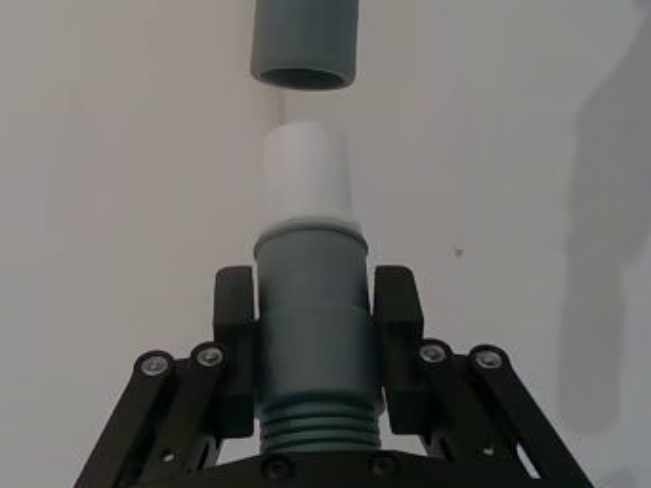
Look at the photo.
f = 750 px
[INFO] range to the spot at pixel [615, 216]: 29 cm
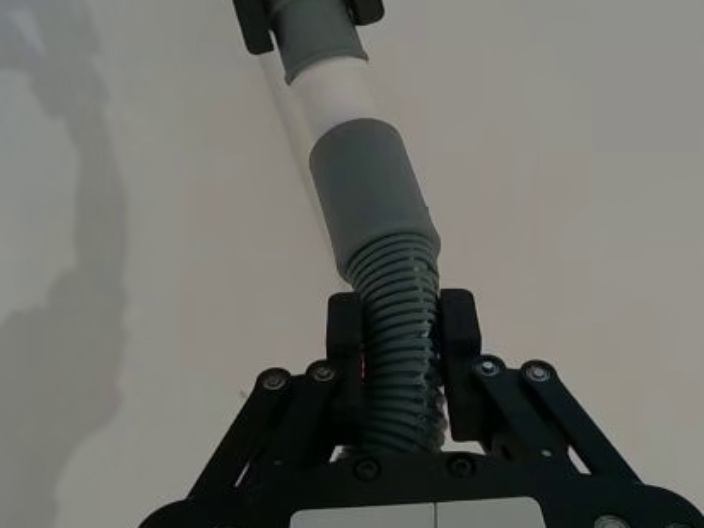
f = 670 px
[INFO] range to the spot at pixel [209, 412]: 32 cm
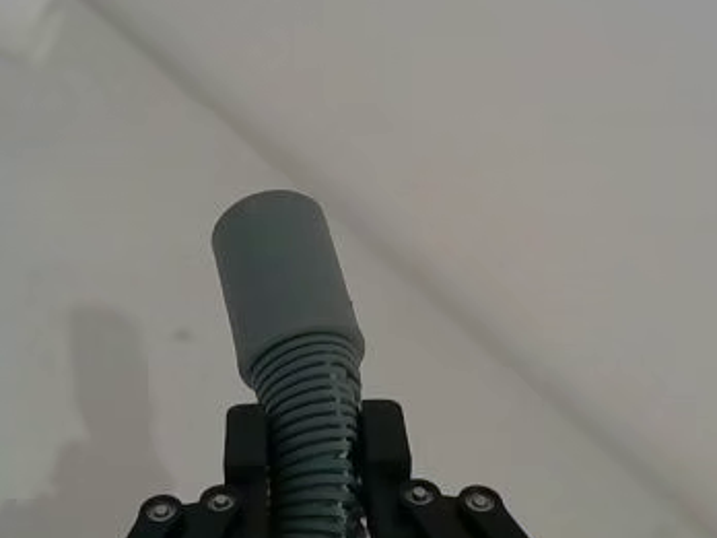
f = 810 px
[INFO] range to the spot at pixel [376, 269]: 42 cm
